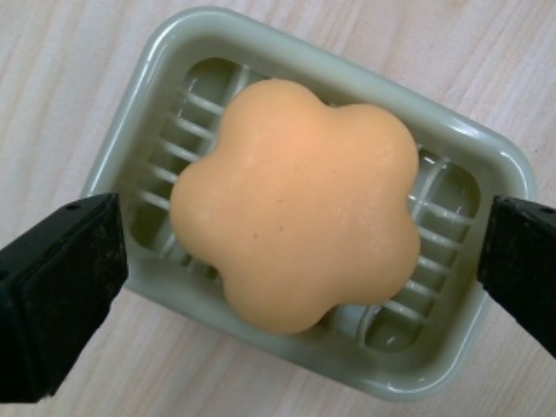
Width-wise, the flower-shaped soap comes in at 6.0 cm.
